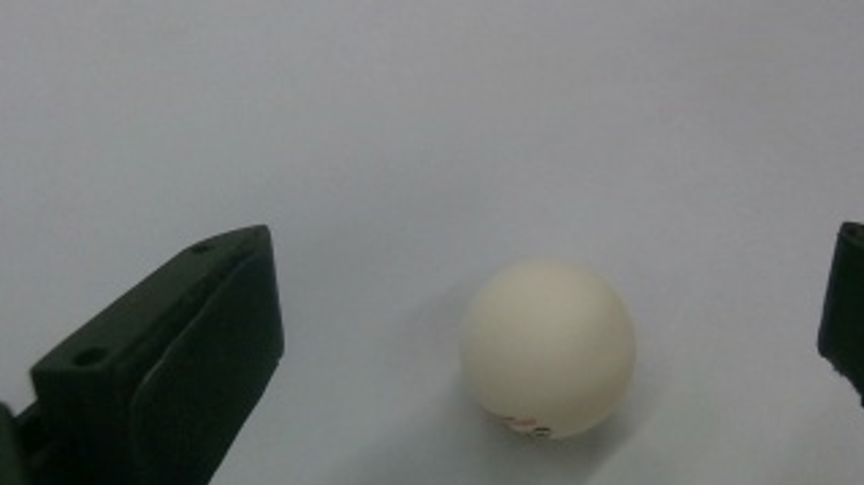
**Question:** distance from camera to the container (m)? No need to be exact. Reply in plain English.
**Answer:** This photo doesn't show any container.

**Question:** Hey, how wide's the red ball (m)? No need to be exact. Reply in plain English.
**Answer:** I'd need a view that shows the red ball, and this one doesn't.

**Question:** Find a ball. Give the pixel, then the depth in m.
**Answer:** <545, 345>, 0.12 metres

